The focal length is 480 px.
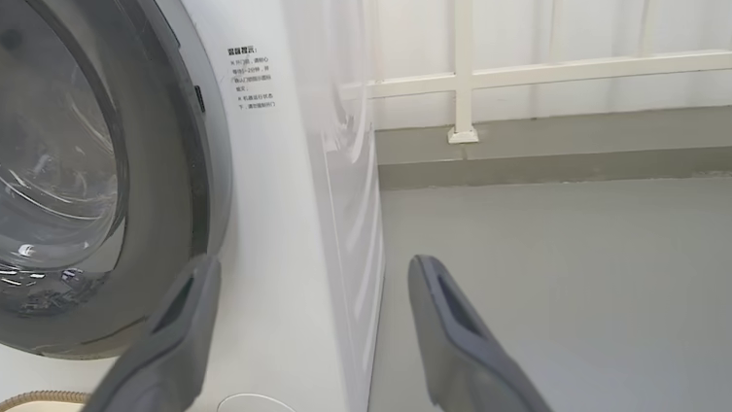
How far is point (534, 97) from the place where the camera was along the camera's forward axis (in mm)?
1090

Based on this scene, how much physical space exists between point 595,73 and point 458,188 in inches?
13.75

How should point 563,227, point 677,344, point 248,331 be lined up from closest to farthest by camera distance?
1. point 248,331
2. point 677,344
3. point 563,227

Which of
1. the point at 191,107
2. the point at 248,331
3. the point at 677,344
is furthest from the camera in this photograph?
the point at 677,344

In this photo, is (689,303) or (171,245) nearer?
(171,245)

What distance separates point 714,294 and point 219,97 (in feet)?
2.397

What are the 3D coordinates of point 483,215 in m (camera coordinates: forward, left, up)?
(0.961, -0.221, -0.016)

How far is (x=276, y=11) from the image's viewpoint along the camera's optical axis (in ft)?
0.957

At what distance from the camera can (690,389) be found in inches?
23.22

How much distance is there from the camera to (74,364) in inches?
19.60

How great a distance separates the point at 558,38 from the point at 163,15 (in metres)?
0.910

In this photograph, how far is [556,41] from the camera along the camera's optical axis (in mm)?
997

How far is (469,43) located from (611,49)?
286 mm

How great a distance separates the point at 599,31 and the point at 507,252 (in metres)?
0.496

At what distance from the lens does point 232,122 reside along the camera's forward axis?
13.10 inches

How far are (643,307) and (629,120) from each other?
0.526m

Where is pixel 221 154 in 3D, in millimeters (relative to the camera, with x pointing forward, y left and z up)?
(325, 102, 37)

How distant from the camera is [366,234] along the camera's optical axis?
22.46 inches

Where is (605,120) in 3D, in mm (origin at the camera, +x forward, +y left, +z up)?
(1096, -508, 185)

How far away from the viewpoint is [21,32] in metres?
0.328

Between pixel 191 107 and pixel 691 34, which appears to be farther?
pixel 691 34

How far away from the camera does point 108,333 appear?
401mm

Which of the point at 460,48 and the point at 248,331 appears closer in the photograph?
the point at 248,331
